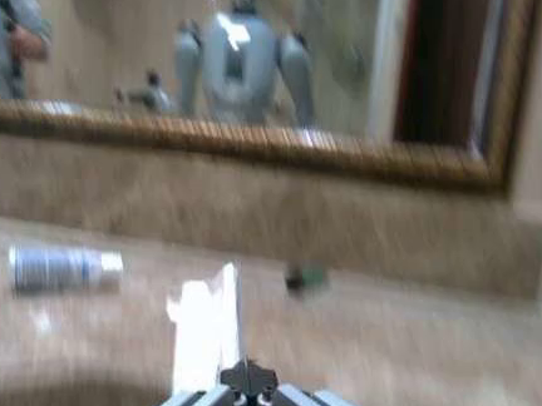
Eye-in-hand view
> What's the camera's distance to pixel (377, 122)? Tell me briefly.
Roughly 72.4 cm from the viewpoint.
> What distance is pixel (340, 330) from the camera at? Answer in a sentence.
That's 52.1 cm.
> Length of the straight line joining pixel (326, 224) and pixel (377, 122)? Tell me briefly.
Somewhere around 15.4 cm.
